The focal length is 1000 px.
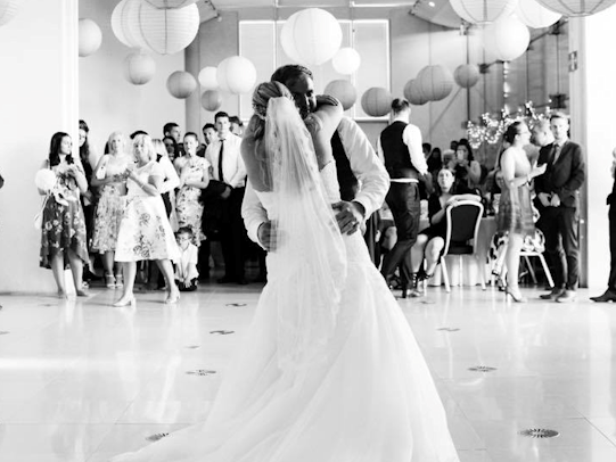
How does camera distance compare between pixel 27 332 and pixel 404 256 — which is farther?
pixel 404 256

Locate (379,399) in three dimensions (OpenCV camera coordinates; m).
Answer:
(0.24, 0.56, 3.32)

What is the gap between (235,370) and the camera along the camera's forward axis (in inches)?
140

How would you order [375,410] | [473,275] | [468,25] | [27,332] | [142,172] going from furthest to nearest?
[468,25], [473,275], [142,172], [27,332], [375,410]

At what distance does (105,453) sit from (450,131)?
49.8 ft

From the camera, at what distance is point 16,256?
9898 mm

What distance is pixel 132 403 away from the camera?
4.94 m

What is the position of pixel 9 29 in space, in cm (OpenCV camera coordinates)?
(-292, -198, 983)

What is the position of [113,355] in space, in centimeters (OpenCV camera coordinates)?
(-124, 79, 634)

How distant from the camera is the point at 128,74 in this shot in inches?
527

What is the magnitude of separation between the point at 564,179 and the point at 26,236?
17.1ft

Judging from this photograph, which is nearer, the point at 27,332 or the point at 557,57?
the point at 27,332

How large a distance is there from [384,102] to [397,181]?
6166 millimetres

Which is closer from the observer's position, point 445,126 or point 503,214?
point 503,214

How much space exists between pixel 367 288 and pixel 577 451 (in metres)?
1.22

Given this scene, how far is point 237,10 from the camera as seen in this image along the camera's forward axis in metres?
18.8

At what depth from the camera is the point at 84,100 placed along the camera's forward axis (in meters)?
13.8

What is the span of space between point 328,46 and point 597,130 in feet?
10.2

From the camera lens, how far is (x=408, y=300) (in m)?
9.32

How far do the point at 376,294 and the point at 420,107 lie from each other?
15.5 m

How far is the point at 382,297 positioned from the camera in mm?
3475

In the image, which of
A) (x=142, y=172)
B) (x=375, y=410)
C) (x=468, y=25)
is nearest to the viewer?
(x=375, y=410)

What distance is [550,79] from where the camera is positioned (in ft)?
42.3
